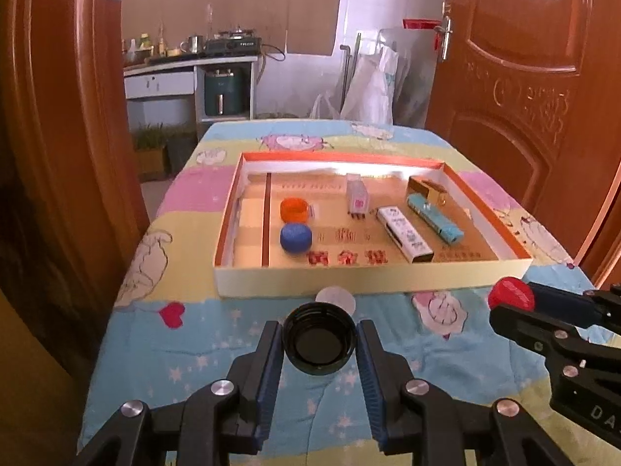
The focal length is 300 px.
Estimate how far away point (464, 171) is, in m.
0.508
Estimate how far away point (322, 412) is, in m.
0.169
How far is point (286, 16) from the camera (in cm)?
160.5
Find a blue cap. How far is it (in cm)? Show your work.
Position in the image: (294, 236)
Opposite edges: (280, 238), (312, 238)
Span in the image = 312 − 280 = 32 px
Real span ≈ 2.9 cm
Distance from the camera = focal length × real span ÷ span in the image = 300 × 2.9 ÷ 32 = 27.2 cm
